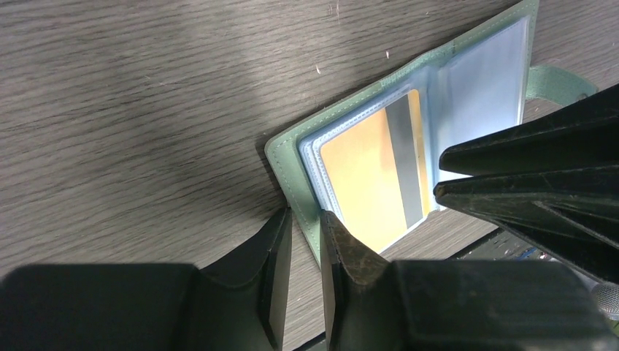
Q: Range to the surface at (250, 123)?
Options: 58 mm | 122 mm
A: 122 mm
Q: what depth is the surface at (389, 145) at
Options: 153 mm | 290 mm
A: 153 mm
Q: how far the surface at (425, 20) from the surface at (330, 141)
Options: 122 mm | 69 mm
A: 69 mm
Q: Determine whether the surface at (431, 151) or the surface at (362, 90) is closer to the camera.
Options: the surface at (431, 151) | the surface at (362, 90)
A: the surface at (362, 90)
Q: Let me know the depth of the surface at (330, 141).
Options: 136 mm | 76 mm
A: 136 mm
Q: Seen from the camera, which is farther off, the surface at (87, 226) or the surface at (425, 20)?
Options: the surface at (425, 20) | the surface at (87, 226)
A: the surface at (425, 20)
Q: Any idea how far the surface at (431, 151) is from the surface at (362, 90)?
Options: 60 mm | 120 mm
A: 60 mm
